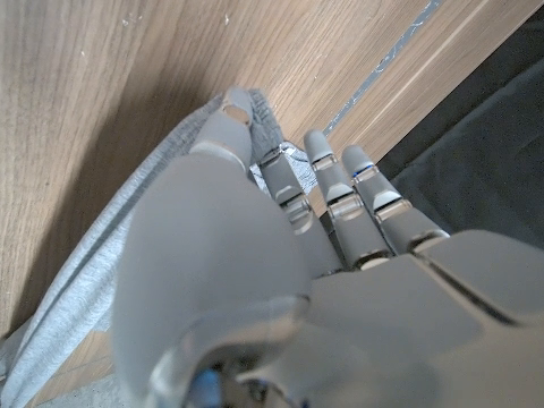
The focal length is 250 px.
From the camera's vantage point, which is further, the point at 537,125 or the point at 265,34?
the point at 537,125

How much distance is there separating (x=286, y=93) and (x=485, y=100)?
0.412 metres

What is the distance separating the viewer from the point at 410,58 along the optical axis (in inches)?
14.15

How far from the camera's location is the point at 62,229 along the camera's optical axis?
249mm

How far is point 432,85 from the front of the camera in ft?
1.471

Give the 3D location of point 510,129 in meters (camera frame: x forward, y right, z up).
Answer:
(0.455, 0.396, 0.113)

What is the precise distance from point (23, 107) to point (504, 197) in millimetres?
630

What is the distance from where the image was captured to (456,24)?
357 millimetres

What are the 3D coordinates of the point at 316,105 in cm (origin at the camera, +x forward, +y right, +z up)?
(32.7, 5.5, 11.3)

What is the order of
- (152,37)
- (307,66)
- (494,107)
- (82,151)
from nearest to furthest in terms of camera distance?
(152,37) < (82,151) < (307,66) < (494,107)

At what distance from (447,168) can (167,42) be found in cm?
52.2

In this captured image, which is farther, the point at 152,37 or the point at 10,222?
the point at 10,222

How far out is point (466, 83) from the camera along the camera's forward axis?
497mm

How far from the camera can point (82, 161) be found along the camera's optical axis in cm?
20.9

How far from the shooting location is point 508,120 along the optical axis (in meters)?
0.458

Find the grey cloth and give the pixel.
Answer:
[108,285]

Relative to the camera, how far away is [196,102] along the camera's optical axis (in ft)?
0.755

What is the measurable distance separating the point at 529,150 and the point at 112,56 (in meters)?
0.587
